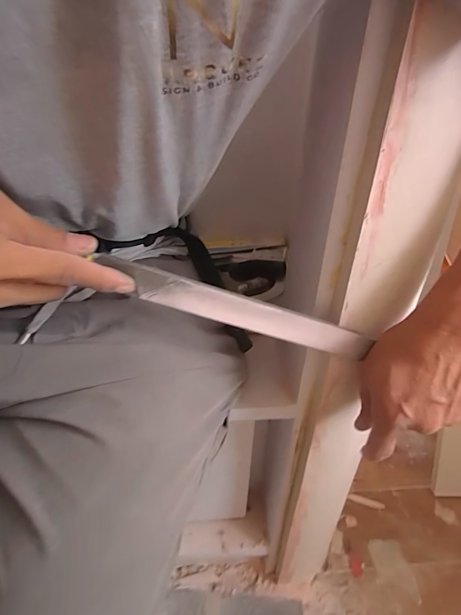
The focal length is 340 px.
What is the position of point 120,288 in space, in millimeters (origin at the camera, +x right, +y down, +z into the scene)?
(-87, -15, 268)

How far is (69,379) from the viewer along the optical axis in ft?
0.913

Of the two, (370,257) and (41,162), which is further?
(370,257)

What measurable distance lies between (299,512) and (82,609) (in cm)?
35.5

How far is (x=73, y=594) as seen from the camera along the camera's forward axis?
202 millimetres

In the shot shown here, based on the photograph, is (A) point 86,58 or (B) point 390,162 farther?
(B) point 390,162

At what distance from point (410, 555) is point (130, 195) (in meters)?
0.800

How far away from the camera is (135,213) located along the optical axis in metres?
0.308

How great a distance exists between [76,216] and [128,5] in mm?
171

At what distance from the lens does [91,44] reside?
179mm

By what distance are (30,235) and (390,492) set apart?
2.809 feet

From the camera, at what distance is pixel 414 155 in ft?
0.843

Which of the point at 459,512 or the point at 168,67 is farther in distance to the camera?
the point at 459,512

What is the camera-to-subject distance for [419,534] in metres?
0.680

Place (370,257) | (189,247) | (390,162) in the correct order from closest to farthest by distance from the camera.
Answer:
(390,162), (370,257), (189,247)

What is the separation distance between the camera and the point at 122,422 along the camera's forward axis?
0.880 feet

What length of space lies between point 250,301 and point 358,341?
0.118 m

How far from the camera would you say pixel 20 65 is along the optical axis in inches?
6.87

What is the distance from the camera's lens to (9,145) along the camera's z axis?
21.1 cm

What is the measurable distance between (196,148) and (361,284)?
181 millimetres

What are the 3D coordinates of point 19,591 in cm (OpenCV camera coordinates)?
(-12.3, 16.5, 19.8)

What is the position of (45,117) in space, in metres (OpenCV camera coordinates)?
(-0.113, -0.116, 0.207)

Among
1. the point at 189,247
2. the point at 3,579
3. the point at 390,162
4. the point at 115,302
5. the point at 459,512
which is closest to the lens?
the point at 3,579
